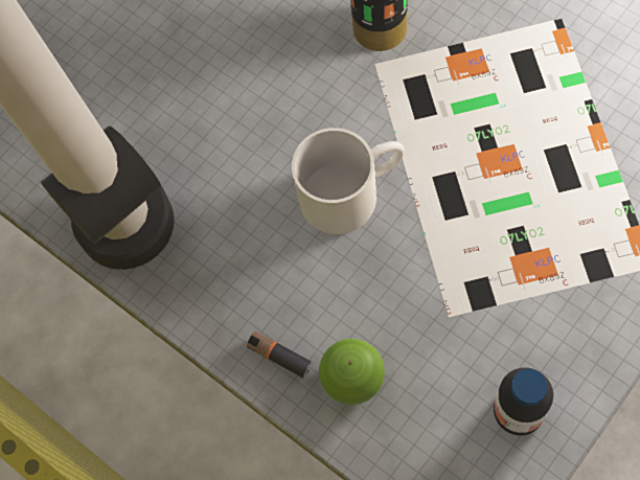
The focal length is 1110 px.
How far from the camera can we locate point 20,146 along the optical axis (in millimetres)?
1210

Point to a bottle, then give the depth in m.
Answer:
(523,401), 0.972 m

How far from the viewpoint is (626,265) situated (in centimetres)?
111.3

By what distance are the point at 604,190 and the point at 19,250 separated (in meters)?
1.199

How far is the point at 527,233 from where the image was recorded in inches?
44.56

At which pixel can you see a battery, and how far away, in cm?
[279,355], 108.7 cm

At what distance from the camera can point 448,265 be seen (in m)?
1.126

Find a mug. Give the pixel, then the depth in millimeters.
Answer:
[338,177], 1165 millimeters

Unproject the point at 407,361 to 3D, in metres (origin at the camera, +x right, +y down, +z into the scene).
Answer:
(0.085, 0.119, 1.094)

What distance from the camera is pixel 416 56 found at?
121.4 centimetres

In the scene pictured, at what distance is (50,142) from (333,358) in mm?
325

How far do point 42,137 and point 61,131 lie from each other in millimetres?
17

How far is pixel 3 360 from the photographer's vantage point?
75.95 inches

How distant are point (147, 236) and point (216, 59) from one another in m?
0.233

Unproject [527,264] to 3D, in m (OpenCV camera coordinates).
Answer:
(0.208, 0.024, 1.121)

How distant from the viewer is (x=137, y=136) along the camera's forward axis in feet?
3.951

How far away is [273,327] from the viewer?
111.6cm
